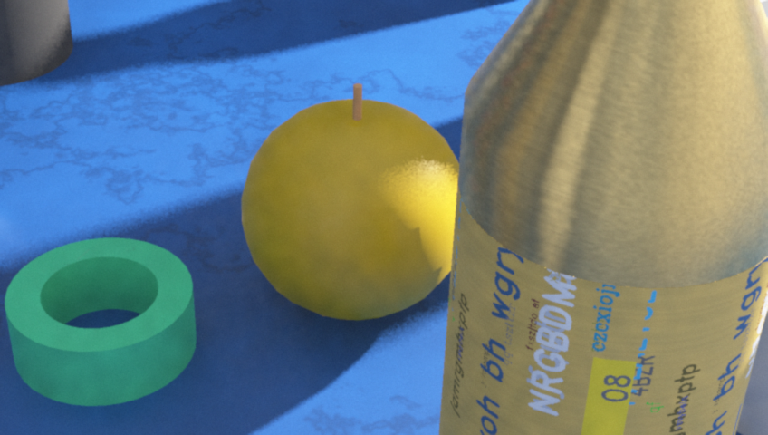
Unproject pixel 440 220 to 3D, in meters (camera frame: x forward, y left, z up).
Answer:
(0.350, -0.015, -0.001)

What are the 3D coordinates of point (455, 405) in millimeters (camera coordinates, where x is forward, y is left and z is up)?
(268, -15, -39)

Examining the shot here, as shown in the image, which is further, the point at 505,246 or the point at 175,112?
the point at 175,112

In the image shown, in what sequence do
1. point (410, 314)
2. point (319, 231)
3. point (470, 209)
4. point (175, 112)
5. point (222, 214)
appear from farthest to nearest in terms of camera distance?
point (175, 112)
point (222, 214)
point (410, 314)
point (319, 231)
point (470, 209)

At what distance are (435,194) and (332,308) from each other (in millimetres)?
43

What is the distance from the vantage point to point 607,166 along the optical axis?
0.21 m

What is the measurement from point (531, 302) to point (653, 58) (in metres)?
0.05

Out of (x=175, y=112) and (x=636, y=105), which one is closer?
(x=636, y=105)

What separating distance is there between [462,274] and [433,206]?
98 mm

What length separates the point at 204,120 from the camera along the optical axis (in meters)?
0.47

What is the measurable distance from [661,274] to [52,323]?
7.17 inches

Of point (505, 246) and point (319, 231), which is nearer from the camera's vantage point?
point (505, 246)

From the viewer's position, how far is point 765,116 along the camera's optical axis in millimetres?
220

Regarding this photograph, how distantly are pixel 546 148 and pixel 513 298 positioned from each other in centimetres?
3.2

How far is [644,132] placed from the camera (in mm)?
213

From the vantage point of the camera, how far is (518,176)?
0.733 ft

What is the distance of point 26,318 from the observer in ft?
1.13

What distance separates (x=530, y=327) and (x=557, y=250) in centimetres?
1.9

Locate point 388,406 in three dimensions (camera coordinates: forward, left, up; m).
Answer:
(0.348, -0.001, -0.051)

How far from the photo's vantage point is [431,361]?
36.4 cm

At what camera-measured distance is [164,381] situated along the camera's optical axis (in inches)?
13.81

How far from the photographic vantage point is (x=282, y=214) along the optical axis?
1.133 ft

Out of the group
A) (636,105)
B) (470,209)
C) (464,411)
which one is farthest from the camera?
(464,411)
